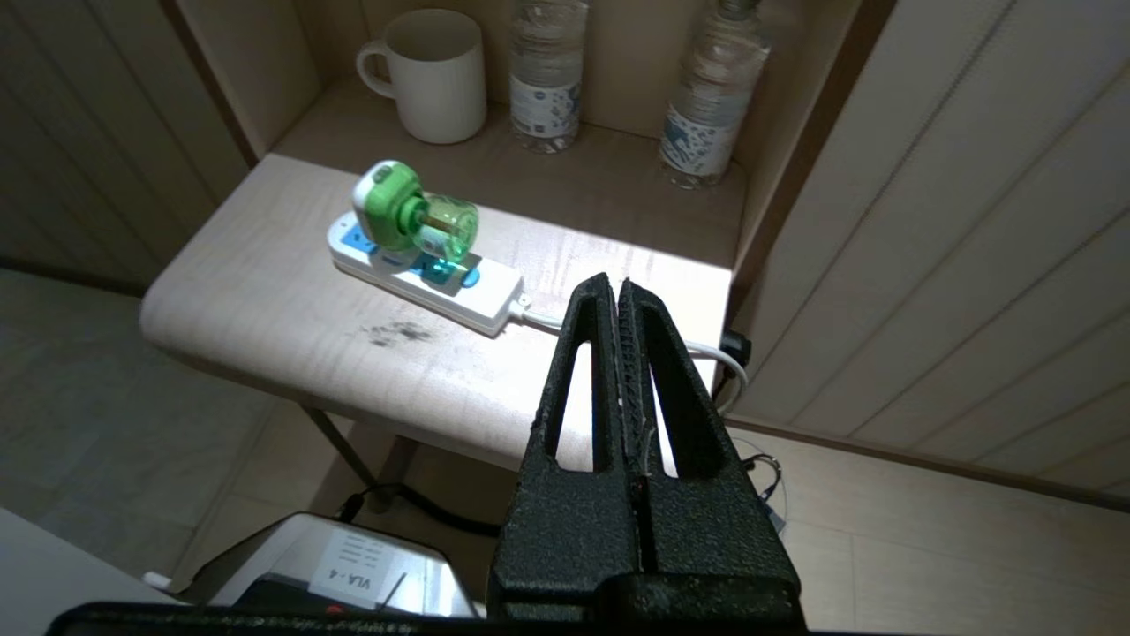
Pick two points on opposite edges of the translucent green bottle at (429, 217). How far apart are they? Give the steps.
Physical size ≈ 8.0 cm
Opposite edges: (365, 196), (476, 233)
Size in pixels = √((476 − 365)² + (233 − 196)²) = 117 px
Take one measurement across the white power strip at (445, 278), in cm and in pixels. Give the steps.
Physical size ≈ 16.9 cm
Opposite edges: (328, 229), (510, 306)
Size in pixels = √((510 − 328)² + (306 − 229)²) = 198 px
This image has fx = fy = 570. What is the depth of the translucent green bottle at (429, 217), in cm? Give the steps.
Depth = focal length × physical size / size in pixels = 570 × 8.0 / 117 = 39.0 cm
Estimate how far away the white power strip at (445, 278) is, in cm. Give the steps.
Depth = focal length × physical size / size in pixels = 570 × 16.9 / 198 = 48.7 cm
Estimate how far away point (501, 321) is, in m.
0.456
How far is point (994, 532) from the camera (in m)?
1.122
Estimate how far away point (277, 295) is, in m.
0.477
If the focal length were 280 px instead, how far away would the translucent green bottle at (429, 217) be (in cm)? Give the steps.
Depth = focal length × physical size / size in pixels = 280 × 8.0 / 117 = 19.1 cm
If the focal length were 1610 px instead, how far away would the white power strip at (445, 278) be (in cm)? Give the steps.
Depth = focal length × physical size / size in pixels = 1610 × 16.9 / 198 = 137.4 cm
